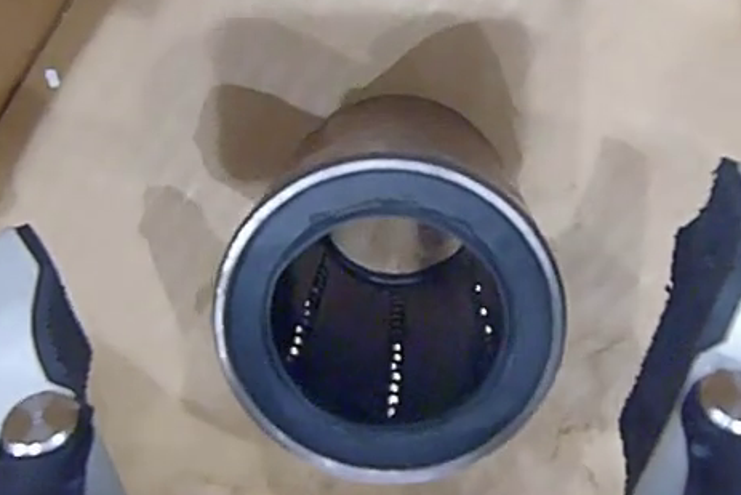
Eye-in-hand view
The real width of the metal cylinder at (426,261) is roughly 5 cm.
